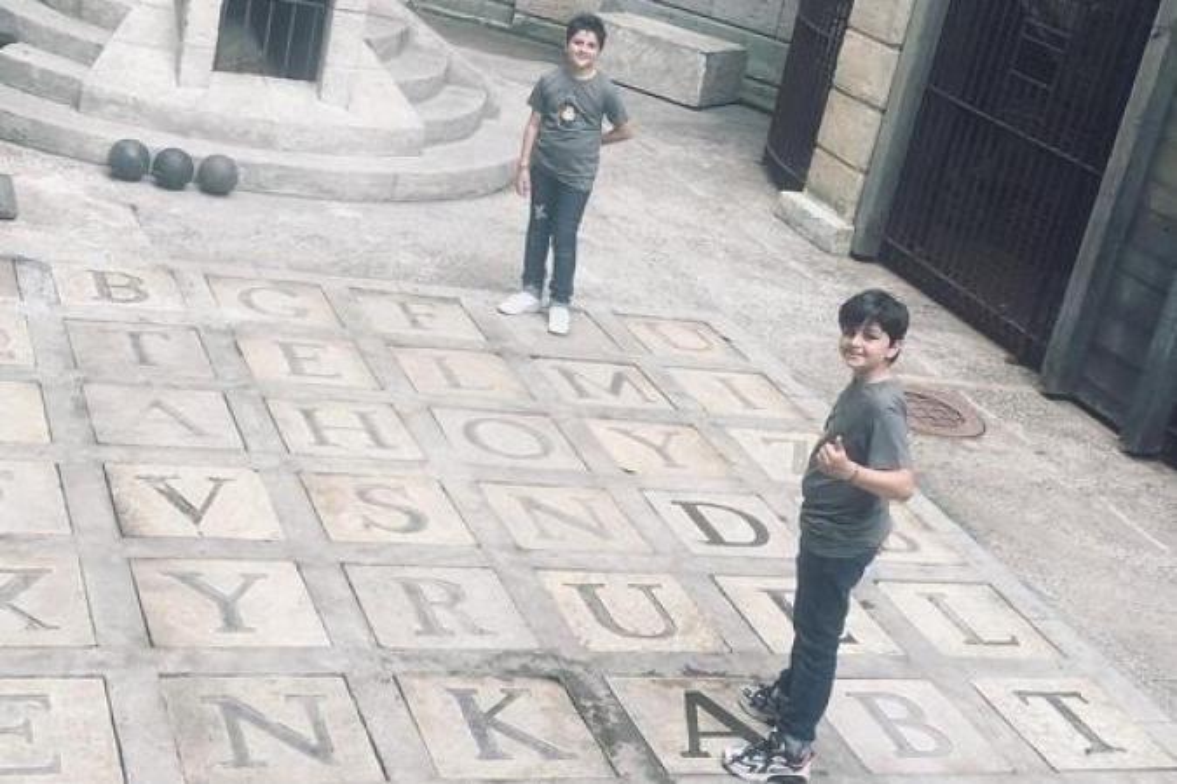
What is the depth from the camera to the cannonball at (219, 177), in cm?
1203.1
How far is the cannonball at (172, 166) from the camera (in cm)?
1194.5
